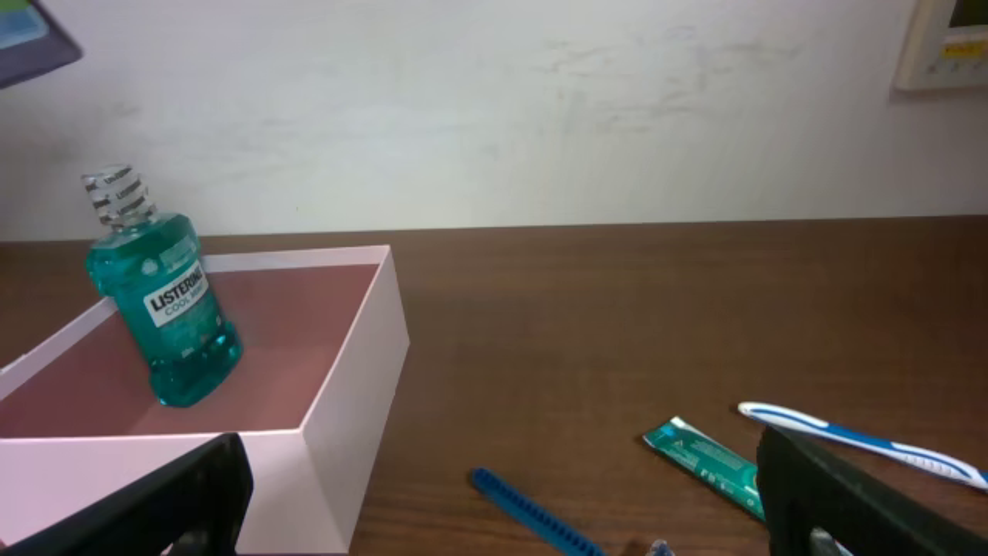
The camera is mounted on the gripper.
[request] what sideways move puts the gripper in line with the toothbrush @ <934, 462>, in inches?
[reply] From here, 9.7 inches to the right.
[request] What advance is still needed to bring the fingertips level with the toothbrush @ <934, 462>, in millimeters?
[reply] Approximately 138 millimeters.
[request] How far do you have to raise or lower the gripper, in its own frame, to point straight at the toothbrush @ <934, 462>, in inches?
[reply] Move 5.4 inches down.
